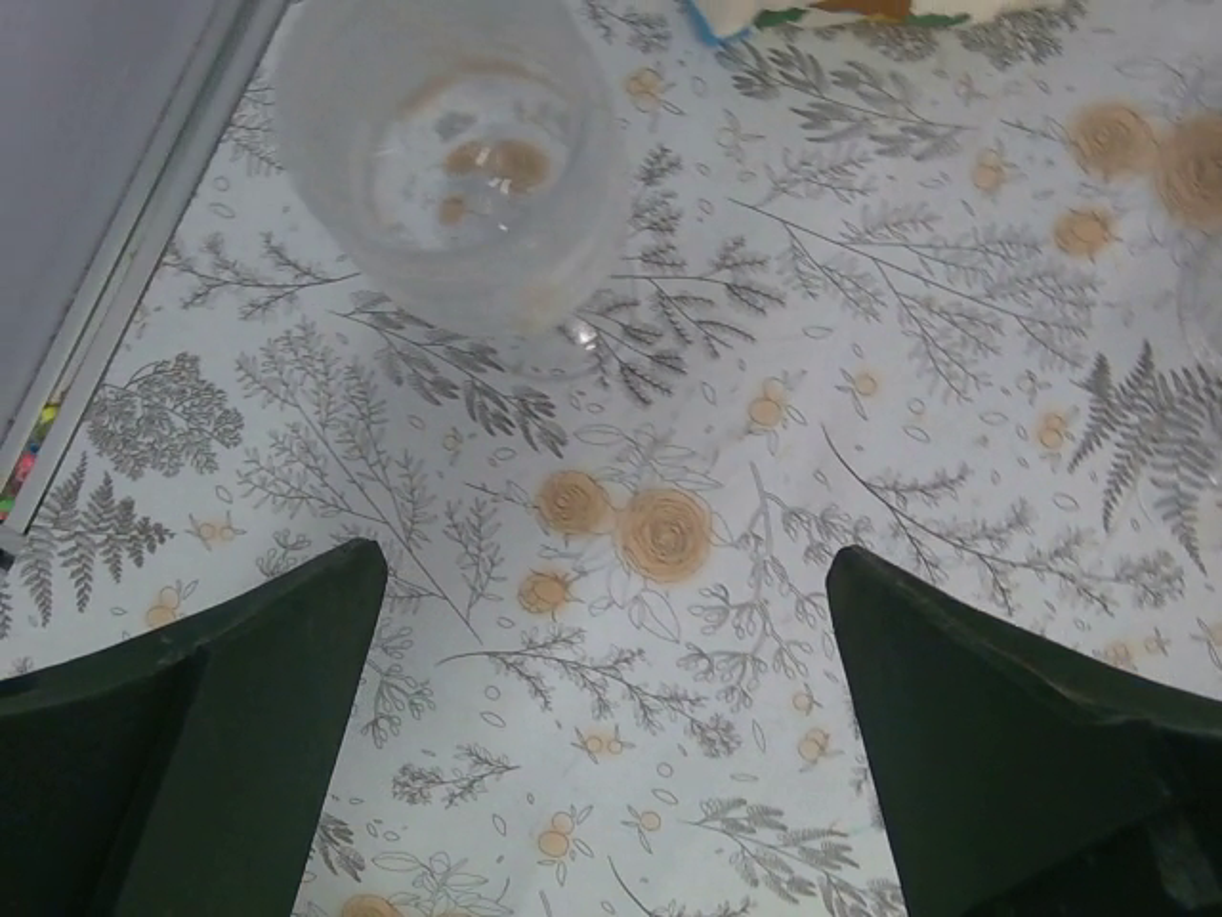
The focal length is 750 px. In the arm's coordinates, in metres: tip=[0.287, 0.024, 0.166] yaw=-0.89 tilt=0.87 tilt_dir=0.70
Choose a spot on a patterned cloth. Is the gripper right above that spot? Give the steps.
Patterned cloth: pixel (884, 316)
Spot straight below the gripper: (610, 512)
Error right in the image: about 0.111 m
Error up in the image: about 0.081 m
Image right, in the arm's axes = (cos(yaw), sin(yaw)) = (cos(-0.89), sin(-0.89)) = (0.629, -0.777)
Image up, in the arm's axes = (-sin(yaw), cos(yaw)) = (0.777, 0.629)
Move = error right * image right + error up * image up = 0.111 * (0.629, -0.777) + 0.081 * (0.777, 0.629) = (0.133, -0.035) m
Target = tip + move = (0.287, 0.024) + (0.133, -0.035) = (0.420, -0.011) m
Length of the move = sqrt(0.133^2 + (-0.035)^2) = 0.138 m
Lined up (within 0.02 m)? 0.138 >= 0.02, so no
